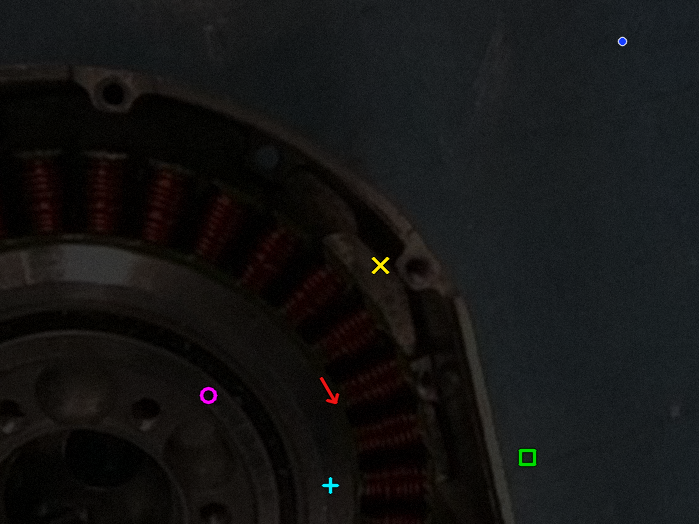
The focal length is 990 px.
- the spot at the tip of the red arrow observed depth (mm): 113
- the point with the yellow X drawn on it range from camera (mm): 114
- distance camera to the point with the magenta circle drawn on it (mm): 111
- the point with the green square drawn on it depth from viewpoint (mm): 145
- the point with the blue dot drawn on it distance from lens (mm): 140
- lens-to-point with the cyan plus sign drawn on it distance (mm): 115
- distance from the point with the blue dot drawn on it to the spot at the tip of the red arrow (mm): 66
